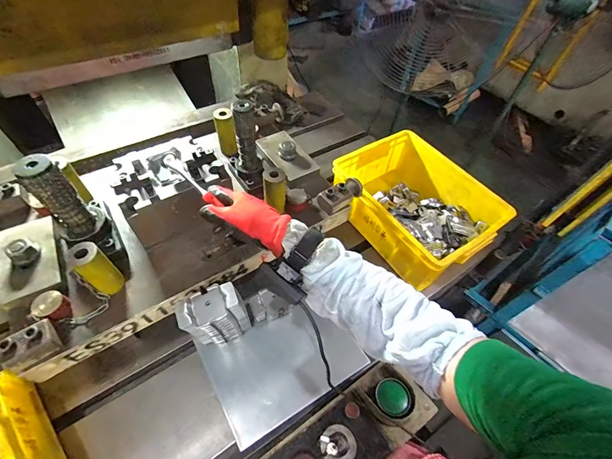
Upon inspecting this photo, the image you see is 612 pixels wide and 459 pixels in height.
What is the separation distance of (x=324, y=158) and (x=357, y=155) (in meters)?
0.138

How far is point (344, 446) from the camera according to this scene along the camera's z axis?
1.936ft

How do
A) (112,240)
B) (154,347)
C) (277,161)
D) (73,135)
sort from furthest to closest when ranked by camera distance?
(73,135)
(277,161)
(154,347)
(112,240)

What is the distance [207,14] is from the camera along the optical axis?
0.307 metres

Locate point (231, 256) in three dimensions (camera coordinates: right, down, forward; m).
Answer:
(-0.133, 0.048, 0.545)

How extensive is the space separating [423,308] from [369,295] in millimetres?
60

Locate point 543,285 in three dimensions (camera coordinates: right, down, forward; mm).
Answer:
(613, 145, 785)

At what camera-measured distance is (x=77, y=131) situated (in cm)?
104.6

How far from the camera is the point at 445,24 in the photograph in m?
1.516

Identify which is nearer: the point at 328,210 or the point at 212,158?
the point at 212,158

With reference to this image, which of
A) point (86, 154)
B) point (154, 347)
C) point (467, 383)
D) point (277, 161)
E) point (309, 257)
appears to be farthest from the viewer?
point (86, 154)

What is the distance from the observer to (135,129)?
1.118 meters

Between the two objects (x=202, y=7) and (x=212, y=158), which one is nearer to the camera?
(x=202, y=7)

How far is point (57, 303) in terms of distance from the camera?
45.2 cm

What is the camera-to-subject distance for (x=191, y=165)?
0.528m

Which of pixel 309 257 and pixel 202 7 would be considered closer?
pixel 202 7

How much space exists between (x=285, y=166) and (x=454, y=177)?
40.7cm

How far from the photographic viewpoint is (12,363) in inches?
15.52

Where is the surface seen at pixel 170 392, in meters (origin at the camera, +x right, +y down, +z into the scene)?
(-0.234, 0.280, 0.525)

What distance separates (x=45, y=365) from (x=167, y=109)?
980 millimetres

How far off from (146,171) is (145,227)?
0.096m

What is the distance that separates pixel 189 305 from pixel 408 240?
0.421m

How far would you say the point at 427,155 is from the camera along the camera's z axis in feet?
2.531
